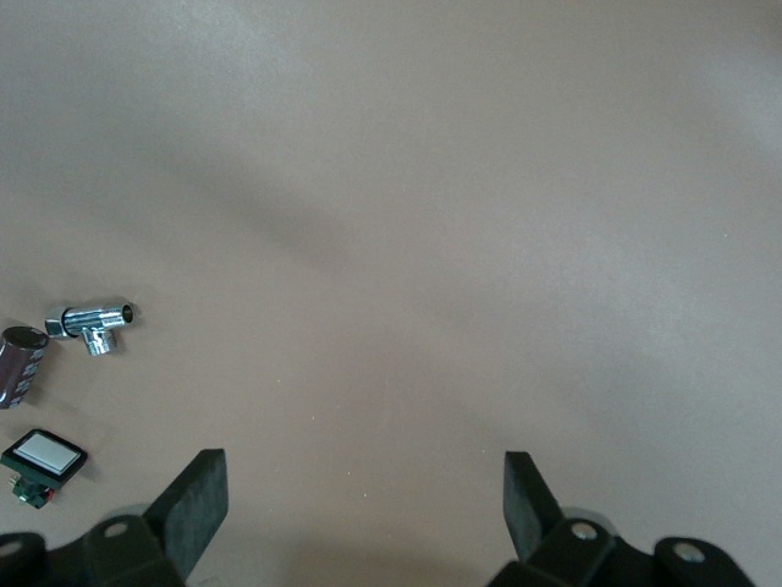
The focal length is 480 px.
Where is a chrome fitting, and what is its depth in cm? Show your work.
Location: (66, 323)
Edge pixels: (88, 308), (92, 355)
Apparent size = sqrt((92 - 88)**2 + (355 - 308)**2) = 47 px
Physical size ~ 3.7 cm
Depth = focal length * physical size / apparent size = 480 * 3.7 / 47 = 37.8 cm
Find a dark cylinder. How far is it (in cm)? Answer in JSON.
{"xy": [22, 343], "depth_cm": 36.0}
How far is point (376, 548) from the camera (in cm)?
42.6
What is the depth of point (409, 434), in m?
0.399
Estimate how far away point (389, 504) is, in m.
0.415
